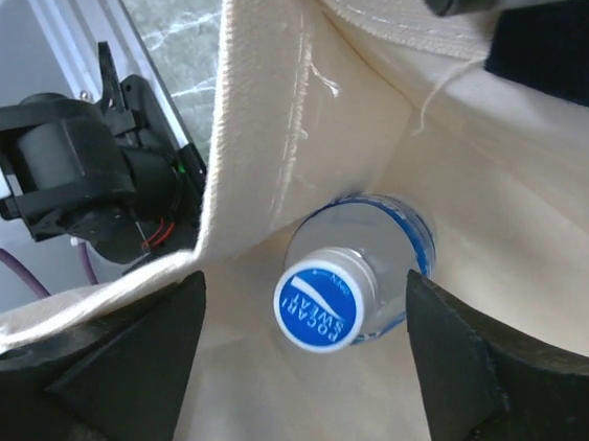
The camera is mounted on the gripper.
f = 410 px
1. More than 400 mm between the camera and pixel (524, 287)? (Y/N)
N
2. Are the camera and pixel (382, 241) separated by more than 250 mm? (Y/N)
N
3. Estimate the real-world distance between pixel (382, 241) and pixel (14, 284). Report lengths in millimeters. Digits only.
469
